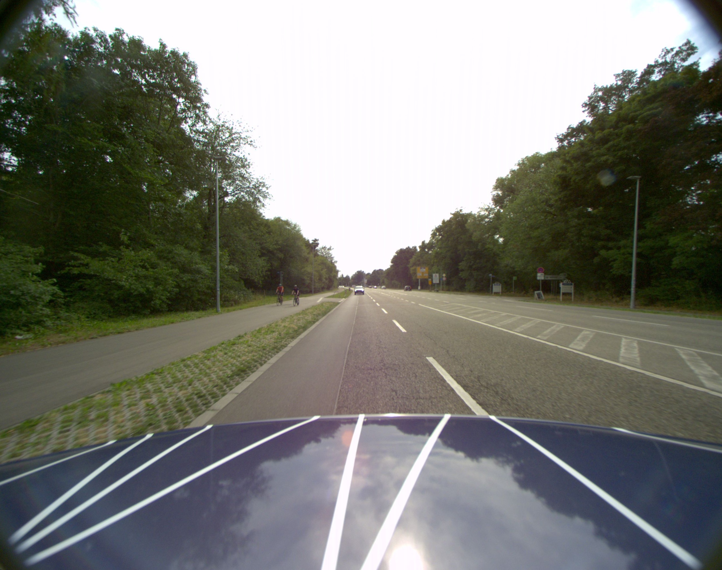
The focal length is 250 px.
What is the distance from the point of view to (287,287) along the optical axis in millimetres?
39360

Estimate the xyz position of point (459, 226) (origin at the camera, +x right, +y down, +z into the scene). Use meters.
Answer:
(18.63, -11.75, 48.73)

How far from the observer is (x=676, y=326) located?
376 inches

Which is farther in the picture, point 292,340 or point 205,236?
point 205,236

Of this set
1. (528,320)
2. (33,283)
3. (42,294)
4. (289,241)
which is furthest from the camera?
(289,241)

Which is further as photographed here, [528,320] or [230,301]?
[230,301]

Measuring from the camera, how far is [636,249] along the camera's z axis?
1806cm

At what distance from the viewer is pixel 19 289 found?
20.9 ft

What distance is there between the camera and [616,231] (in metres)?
20.0

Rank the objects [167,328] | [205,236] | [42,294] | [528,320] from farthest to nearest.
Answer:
[205,236]
[528,320]
[167,328]
[42,294]

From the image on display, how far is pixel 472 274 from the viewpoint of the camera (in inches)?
1779

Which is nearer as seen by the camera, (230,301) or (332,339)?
(332,339)

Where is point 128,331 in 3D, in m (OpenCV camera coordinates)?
(-8.17, 1.53, 8.87)

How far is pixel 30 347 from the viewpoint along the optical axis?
6491 mm

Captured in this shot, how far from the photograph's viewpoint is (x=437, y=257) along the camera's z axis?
190 ft

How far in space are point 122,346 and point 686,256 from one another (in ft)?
86.5

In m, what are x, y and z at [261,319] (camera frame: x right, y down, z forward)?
(-5.02, 1.60, 12.64)

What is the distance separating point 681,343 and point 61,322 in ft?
59.9

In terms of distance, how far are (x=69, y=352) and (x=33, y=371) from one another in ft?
5.31

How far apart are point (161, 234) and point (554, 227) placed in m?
32.7

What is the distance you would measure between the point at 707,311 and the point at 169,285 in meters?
28.3

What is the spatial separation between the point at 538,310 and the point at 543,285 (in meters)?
29.9

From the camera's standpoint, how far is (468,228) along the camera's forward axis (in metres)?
47.6
